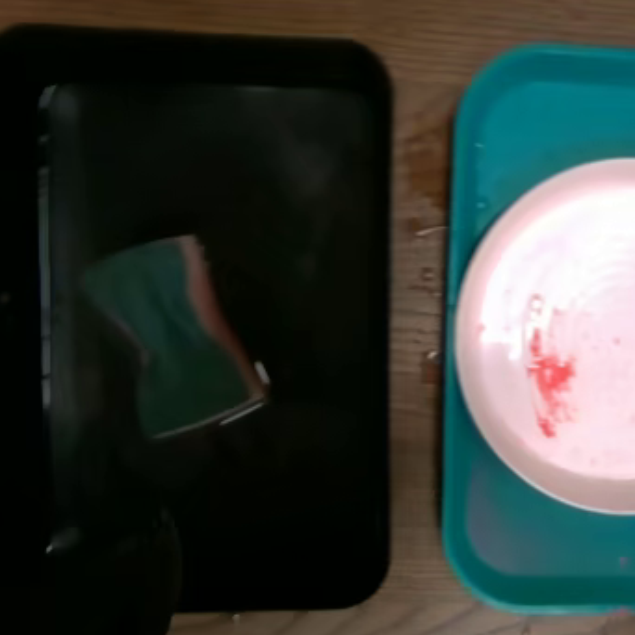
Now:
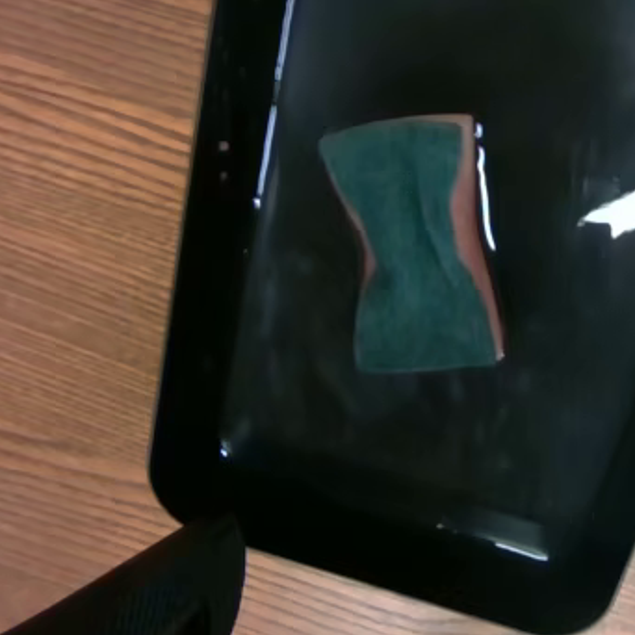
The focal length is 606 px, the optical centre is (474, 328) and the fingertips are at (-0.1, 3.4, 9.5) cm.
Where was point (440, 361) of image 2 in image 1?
[211, 412]
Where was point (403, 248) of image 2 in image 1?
[157, 335]
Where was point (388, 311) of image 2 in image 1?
[159, 385]
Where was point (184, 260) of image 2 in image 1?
out of view
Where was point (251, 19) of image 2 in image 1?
[5, 199]
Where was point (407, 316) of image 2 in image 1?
[174, 384]
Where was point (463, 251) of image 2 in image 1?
[207, 326]
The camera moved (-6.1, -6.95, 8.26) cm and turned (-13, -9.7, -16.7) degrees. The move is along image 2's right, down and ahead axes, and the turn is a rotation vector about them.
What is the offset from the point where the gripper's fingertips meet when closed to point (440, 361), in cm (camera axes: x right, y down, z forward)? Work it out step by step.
Match in image 1: (211, 412)
Lens distortion: small
With the camera's turn undone = (211, 412) rotated by (13, 9.7, 16.7) degrees = (330, 214)
Shift in y = 214 − 361 = -147 px
Pixels from centre = 214 − 328 = -114 px
Depth = (focal length × move down − pixels from centre × move ahead) / shift = (606 × (-6.95) − (-114) × 8.26) / (-147) = (-4211.7 − (-941.64)) / (-147) = -3270.06 / (-147) = 22.2 cm
Right of the camera = (x − centre x) × depth / focal length = (440 − 474) × 22.2 / 606 = -1.2 cm
Down from the camera = (y − centre y) × depth / focal length = (361 − 328) × 22.2 / 606 = 1.2 cm
Offset = (right, down, depth) − fingertips = (-1.2, 1.2, 22.2) − (-0.1, 3.4, 9.5) = (-1.1, -2.2, 12.7) cm
Would the fingertips close on that exact spot? no
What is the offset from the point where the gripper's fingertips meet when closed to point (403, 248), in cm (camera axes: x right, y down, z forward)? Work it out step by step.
Match in image 1: (157, 335)
Lens distortion: small
With the camera's turn undone = (157, 335) rotated by (13, 9.7, 16.7) degrees = (298, 126)
Shift in y = 126 − 248 = -122 px
Pixels from centre = 126 − 328 = -202 px
Depth = (focal length × move down − pixels from centre × move ahead) / shift = (606 × (-6.95) − (-202) × 8.26) / (-122) = (-4211.7 − (-1668.52)) / (-122) = -2543.18 / (-122) = 20.8 cm
Right of the camera = (x − centre x) × depth / focal length = (403 − 474) × 20.8 / 606 = -2.4 cm
Down from the camera = (y − centre y) × depth / focal length = (248 − 328) × 20.8 / 606 = -2.7 cm
Offset = (right, down, depth) − fingertips = (-2.4, -2.7, 20.8) − (-0.1, 3.4, 9.5) = (-2.3, -6.1, 11.3) cm
Would the fingertips close on that exact spot? no
